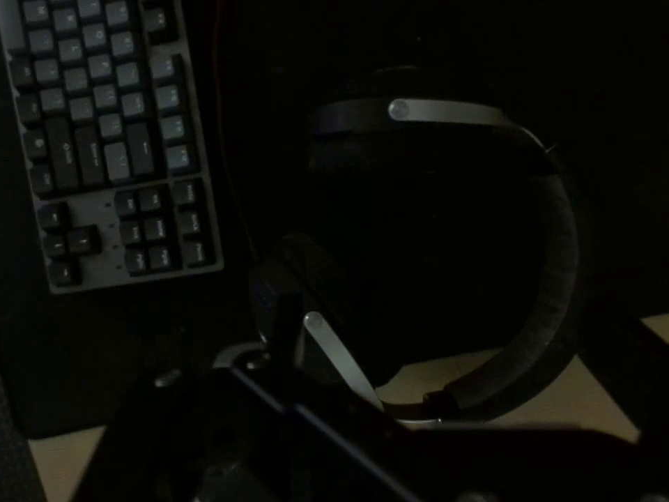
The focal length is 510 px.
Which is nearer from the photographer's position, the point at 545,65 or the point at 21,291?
the point at 545,65

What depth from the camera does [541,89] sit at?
1.098 ft

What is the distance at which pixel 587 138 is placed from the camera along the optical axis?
13.19 inches

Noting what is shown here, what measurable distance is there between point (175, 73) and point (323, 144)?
0.396 feet

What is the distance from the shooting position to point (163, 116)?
0.34 metres

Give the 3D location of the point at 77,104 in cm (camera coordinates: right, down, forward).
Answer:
(-16.7, -9.5, 33.8)

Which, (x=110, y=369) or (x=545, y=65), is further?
(x=110, y=369)

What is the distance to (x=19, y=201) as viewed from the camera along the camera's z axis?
370 millimetres

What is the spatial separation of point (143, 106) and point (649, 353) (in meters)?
0.31

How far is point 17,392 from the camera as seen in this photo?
1.259 feet

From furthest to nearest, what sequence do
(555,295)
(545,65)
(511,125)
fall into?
(545,65) → (555,295) → (511,125)

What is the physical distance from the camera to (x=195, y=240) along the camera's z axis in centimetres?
33.7

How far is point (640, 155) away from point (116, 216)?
1.156 feet

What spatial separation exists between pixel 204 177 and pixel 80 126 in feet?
0.29

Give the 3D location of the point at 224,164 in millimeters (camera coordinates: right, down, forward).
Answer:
(-74, -59, 347)

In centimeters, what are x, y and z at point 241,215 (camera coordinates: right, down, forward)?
(-6.4, -2.5, 35.4)

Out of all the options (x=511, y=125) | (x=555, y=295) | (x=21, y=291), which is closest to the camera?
(x=511, y=125)

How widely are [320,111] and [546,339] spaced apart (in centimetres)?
18.5

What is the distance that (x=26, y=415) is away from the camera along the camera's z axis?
15.16 inches

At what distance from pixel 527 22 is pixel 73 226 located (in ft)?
1.09

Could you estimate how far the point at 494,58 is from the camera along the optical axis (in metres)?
0.34

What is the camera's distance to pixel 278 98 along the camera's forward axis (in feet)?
1.14
